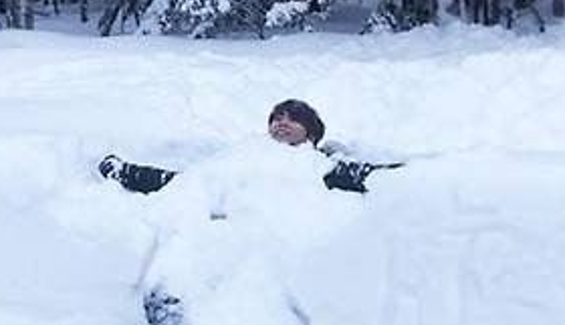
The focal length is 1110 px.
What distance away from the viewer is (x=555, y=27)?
1267 centimetres

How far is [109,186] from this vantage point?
492cm

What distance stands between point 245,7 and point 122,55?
2894mm

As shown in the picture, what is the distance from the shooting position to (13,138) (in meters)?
5.10

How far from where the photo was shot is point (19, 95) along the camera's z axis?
755 cm

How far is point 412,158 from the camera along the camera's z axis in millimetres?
4635

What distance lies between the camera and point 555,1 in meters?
17.2

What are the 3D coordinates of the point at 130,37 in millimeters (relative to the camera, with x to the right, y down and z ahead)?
(-1569, -1286, 11334)

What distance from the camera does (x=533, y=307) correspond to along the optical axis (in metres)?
3.81

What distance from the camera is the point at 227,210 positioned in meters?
4.61

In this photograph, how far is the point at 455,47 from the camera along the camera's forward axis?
976 centimetres

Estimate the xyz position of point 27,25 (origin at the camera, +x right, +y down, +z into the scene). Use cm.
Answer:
(-326, -175, 1398)

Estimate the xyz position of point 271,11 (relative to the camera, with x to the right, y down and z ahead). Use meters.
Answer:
(-0.12, -1.58, 11.59)
